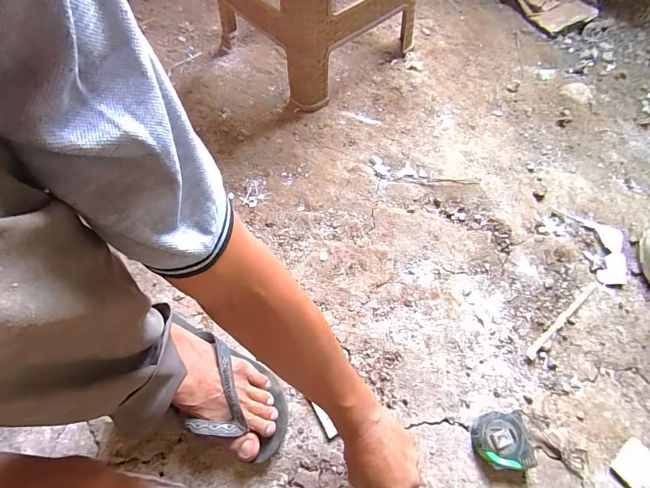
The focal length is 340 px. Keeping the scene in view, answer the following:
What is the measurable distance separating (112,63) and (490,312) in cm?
61.7

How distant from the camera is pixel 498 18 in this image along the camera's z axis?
0.990 metres

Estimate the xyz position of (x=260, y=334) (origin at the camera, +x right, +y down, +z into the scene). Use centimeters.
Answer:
(-5.5, 7.8, 29.0)

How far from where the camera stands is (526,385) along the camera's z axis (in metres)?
0.535

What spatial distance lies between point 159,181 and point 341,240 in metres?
0.470

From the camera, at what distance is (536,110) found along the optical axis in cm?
81.5

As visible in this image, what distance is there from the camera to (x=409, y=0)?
739 mm

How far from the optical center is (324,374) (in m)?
0.333

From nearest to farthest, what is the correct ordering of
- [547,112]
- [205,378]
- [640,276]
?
[205,378], [640,276], [547,112]

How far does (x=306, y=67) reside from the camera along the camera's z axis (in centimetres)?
69.5

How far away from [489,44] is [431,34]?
165mm

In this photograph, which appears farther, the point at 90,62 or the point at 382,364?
the point at 382,364

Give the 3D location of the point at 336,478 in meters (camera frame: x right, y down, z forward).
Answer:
(0.016, 0.325, 0.470)

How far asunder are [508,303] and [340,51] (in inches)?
27.87

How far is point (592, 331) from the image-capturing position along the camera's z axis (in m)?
0.573

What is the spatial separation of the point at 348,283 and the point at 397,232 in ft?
0.456

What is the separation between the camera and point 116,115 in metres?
0.150

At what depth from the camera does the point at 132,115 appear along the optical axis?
15.2cm

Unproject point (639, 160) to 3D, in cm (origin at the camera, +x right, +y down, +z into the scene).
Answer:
(69.8, -18.5, 75.4)

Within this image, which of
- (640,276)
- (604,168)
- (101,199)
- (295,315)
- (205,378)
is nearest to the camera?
(101,199)

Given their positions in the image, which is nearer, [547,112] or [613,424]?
[613,424]

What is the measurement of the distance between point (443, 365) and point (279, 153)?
50.5 cm
